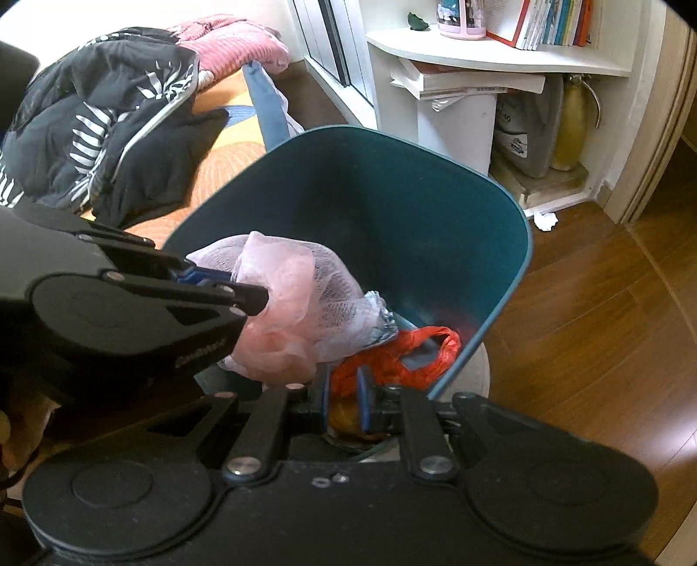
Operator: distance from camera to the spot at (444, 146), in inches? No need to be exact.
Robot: around 25 inches
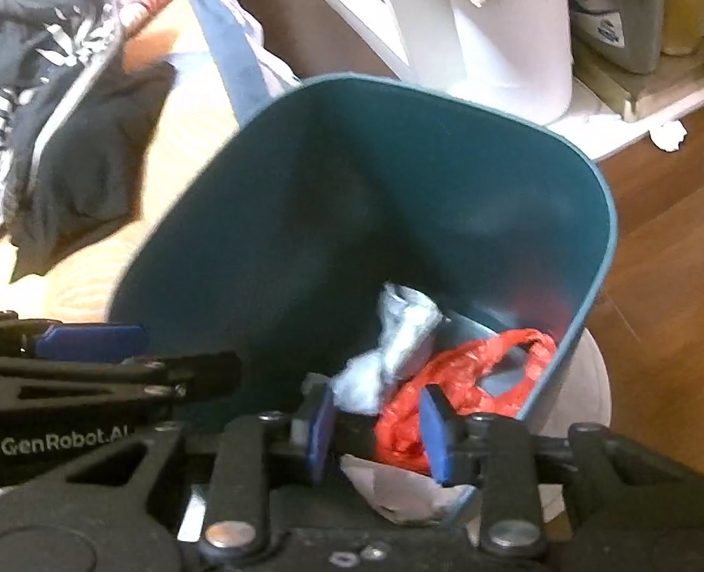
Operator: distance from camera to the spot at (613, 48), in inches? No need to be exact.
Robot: around 25 inches
